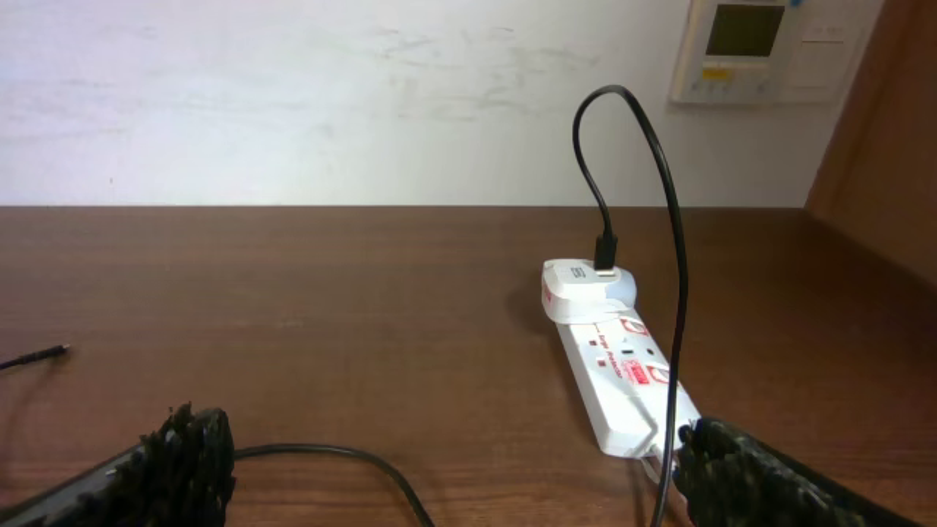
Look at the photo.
Question: length the white adapter at (620,365) please
[centimetres] No need to be exact. Leave out the unit.
Answer: 16

Question: What's the z-distance of the white adapter at (620,365) from the camera in centimetres? No need to be exact. Leave out the unit.
Answer: 33

